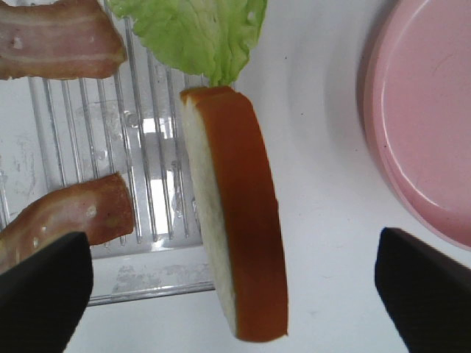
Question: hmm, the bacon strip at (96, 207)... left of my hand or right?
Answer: left

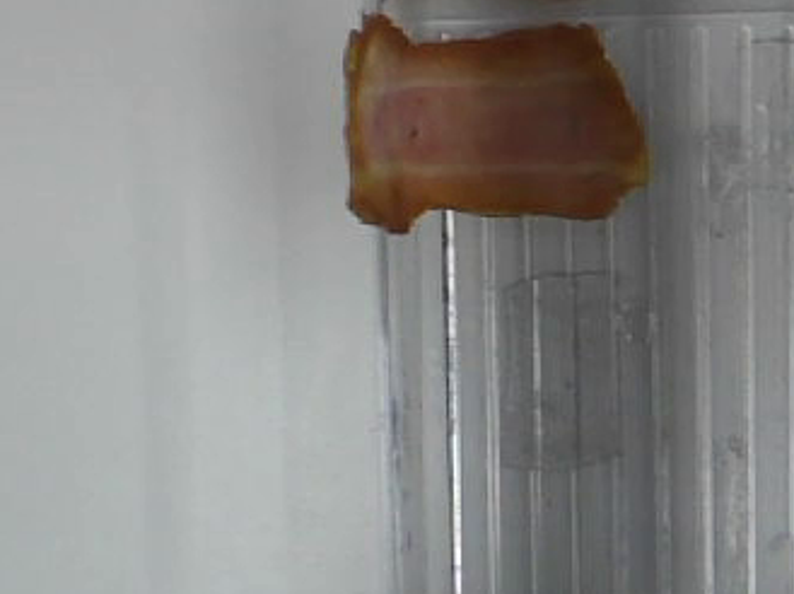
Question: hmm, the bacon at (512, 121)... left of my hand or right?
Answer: right

